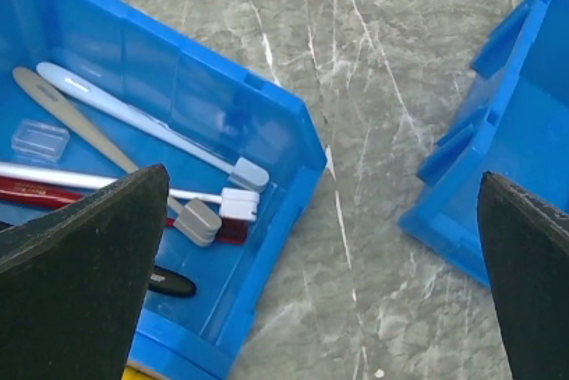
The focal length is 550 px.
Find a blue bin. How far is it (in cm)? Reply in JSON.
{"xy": [4, 10], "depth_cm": 33.5}
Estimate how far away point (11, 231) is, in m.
0.098
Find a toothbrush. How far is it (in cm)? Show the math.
Position in the image: (247, 173)
Opposite edges: (36, 69), (265, 183)
Size in the image = sqrt((265 - 36)^2 + (183 - 69)^2) = 256 px
Physical size ≈ 18.2 cm
Depth = focal length * physical size / size in the image = 550 * 18.2 / 256 = 39.1 cm
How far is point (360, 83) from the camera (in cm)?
48.6
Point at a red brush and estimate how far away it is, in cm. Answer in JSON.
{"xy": [20, 192], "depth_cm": 34.7}
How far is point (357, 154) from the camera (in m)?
0.455
